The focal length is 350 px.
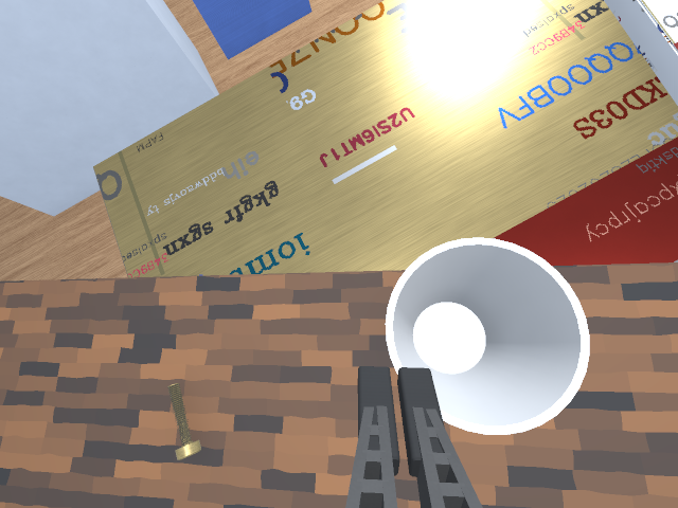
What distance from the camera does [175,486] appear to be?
234 millimetres

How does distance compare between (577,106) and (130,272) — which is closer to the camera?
(577,106)

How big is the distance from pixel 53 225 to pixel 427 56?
5.491ft

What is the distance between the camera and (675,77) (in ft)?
0.788

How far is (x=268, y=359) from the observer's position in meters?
0.246

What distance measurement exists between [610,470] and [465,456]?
7.8 centimetres

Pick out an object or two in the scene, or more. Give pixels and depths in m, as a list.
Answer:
- cup (489, 333): 0.215 m
- bolt (182, 424): 0.234 m

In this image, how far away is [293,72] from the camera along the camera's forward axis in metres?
0.309

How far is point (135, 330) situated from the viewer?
268mm

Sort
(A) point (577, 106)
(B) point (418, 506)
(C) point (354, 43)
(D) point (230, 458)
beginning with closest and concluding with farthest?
(B) point (418, 506), (D) point (230, 458), (A) point (577, 106), (C) point (354, 43)

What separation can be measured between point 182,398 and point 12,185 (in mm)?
1460

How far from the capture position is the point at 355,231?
26.1 cm

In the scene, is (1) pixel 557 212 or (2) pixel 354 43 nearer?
(1) pixel 557 212

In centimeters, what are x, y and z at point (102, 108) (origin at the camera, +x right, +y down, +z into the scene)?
(-77.0, -47.4, 113.7)

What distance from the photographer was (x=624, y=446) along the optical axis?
0.199 m

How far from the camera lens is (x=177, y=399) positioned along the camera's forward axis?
0.239m

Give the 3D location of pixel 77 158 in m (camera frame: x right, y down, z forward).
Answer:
(-0.934, -0.343, 1.250)

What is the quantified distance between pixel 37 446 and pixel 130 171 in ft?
0.736
